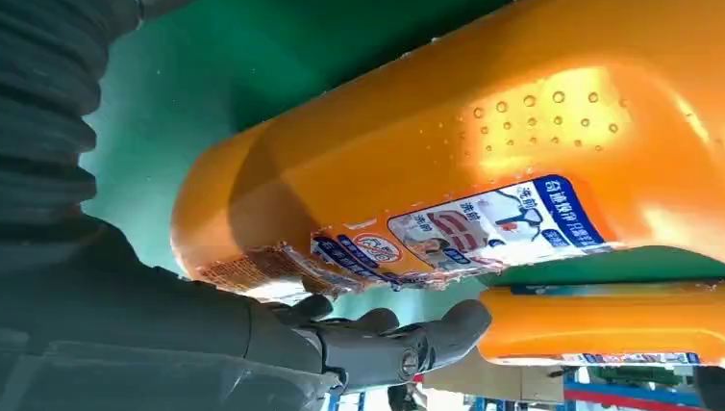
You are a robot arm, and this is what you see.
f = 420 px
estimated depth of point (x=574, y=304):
14 inches
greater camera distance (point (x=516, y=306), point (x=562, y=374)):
point (x=562, y=374)
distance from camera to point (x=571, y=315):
14 inches
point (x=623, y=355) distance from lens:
13 inches
